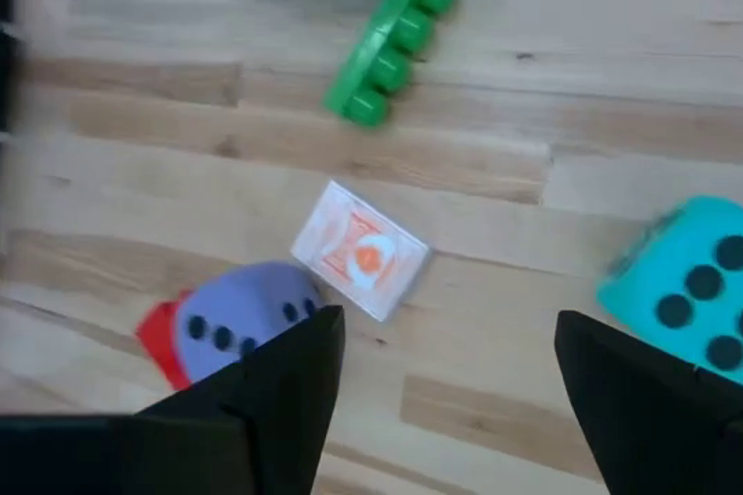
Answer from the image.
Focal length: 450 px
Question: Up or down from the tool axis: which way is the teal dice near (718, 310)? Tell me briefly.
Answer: Shift down.

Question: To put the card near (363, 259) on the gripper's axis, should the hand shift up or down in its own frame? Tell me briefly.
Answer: The gripper should go down.

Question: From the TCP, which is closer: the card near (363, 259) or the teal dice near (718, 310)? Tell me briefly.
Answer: Should be the teal dice.

